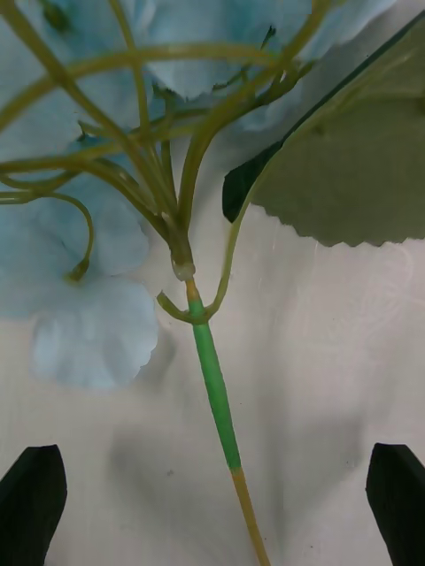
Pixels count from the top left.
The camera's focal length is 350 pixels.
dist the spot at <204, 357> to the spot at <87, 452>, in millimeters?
59 mm

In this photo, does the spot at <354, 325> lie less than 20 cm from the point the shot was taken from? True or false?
true

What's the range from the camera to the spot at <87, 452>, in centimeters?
12.7 cm

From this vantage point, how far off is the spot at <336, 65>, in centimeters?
9.9 cm

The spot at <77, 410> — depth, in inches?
4.9 in

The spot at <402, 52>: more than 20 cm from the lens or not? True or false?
false

